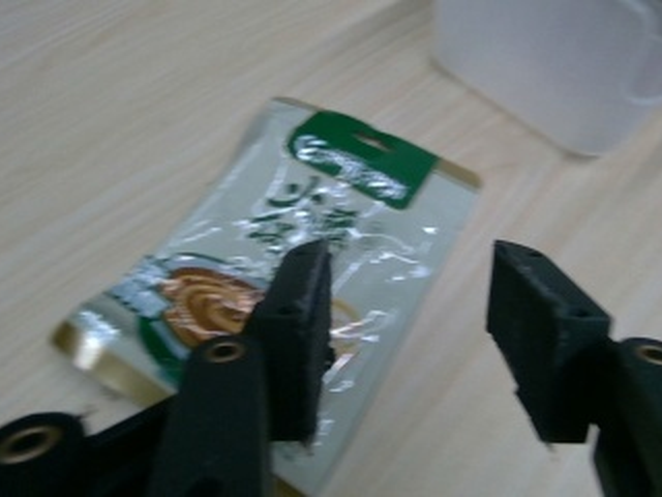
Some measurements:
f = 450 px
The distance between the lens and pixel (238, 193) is 0.23m.
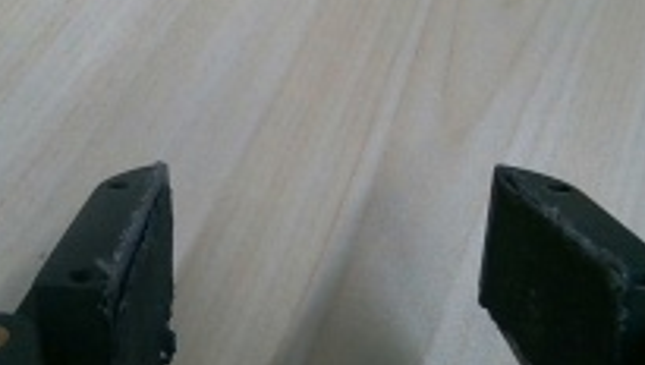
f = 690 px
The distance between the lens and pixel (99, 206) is 0.08m.
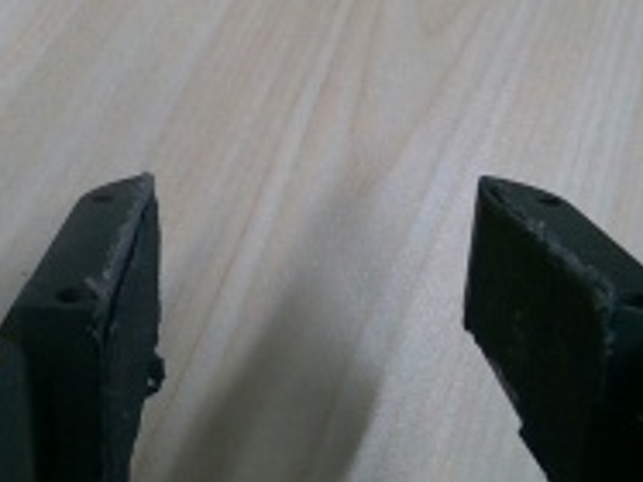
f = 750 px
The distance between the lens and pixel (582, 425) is 0.08m.
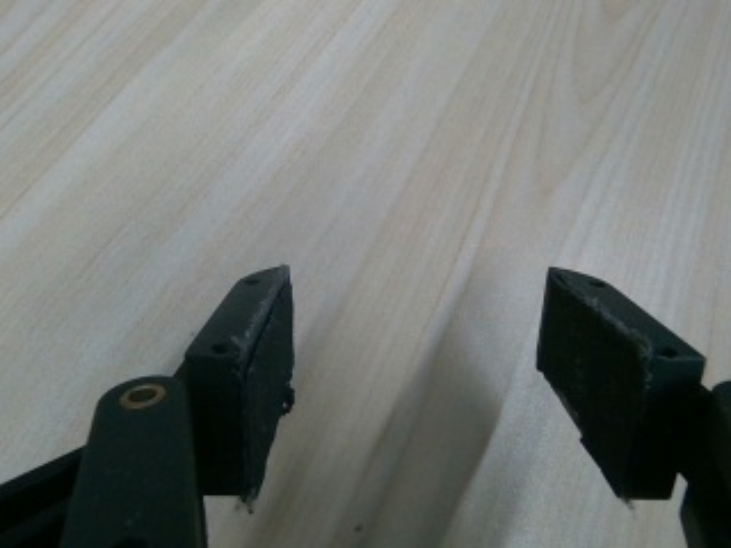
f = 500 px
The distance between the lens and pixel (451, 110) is 0.15m.
